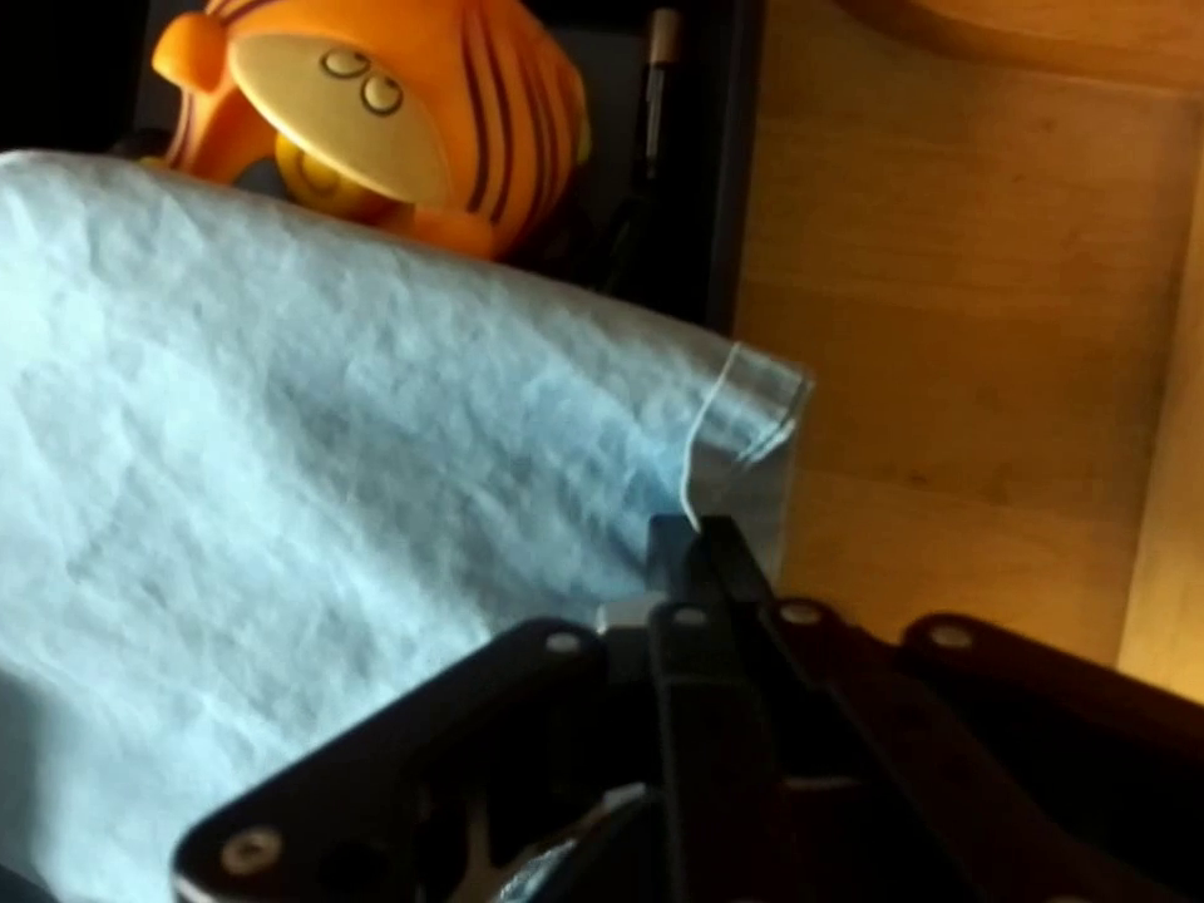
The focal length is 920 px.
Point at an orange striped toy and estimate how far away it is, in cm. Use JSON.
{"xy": [506, 112], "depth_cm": 17.3}
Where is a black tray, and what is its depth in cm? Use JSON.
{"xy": [741, 137], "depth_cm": 18.3}
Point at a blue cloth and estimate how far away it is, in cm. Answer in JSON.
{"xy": [230, 478], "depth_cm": 16.2}
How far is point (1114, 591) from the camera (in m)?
0.23
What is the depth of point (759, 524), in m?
0.16
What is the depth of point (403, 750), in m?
0.10
